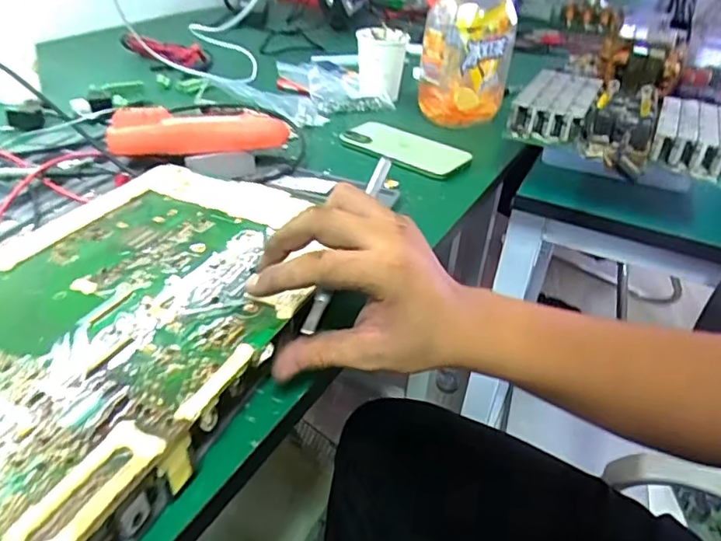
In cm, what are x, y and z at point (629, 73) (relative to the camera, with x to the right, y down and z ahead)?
(32.3, -23.7, 68.5)

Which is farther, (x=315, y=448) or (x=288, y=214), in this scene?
(x=315, y=448)

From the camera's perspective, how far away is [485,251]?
57.96 inches

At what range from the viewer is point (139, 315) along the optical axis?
0.33m

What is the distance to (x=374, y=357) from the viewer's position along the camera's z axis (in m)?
0.32

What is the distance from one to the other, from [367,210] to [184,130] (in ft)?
0.99

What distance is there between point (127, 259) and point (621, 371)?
32.9 centimetres

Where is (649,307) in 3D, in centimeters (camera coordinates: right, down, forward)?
(87.0, 11.1, 171.3)

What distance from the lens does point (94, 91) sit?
740 mm

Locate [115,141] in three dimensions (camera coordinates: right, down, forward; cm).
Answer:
(-23.3, -12.3, 54.1)

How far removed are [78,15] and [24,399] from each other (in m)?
0.96

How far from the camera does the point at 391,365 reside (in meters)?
0.33

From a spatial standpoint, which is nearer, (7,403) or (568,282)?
(7,403)

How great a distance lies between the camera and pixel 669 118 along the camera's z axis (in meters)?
0.57

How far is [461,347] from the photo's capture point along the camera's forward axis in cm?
33.3

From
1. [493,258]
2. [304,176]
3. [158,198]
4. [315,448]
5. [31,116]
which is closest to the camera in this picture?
[158,198]

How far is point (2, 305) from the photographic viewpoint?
34.0 centimetres

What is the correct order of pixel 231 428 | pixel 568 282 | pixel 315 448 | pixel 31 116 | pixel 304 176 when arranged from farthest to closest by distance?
pixel 568 282, pixel 315 448, pixel 31 116, pixel 304 176, pixel 231 428

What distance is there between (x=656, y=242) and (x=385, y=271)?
392 millimetres

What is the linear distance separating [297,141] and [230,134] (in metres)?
0.12

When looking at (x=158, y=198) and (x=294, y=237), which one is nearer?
(x=294, y=237)

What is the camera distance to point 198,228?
0.41 m

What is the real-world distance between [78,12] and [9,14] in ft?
0.48
